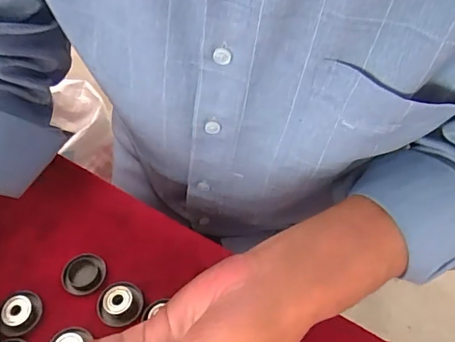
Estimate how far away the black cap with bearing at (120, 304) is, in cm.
35.2
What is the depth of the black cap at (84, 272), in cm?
37.3
